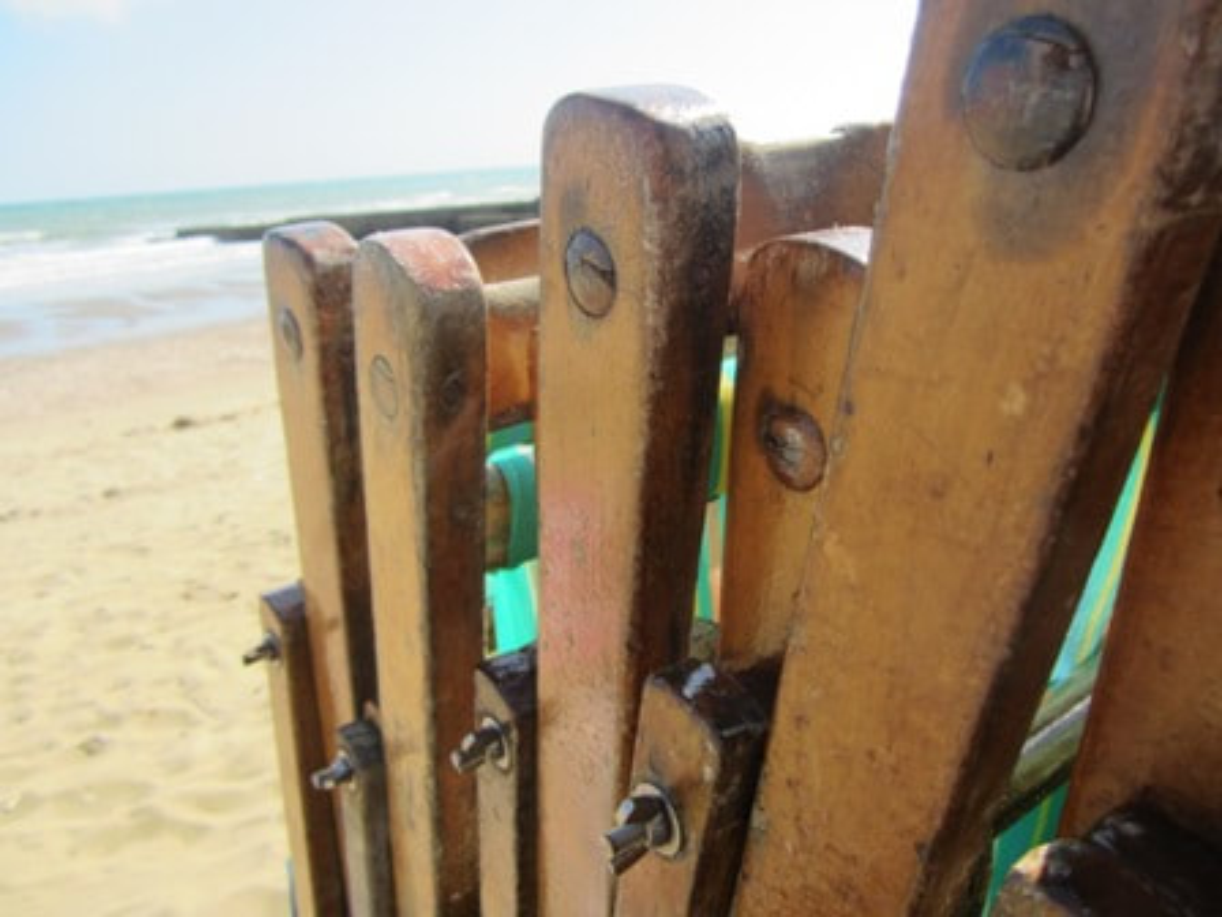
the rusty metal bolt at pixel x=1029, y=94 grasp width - 2.2 centimetres.
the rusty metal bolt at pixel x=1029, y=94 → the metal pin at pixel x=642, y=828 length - 15.0 centimetres.
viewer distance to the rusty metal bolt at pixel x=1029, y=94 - 20.9 centimetres.
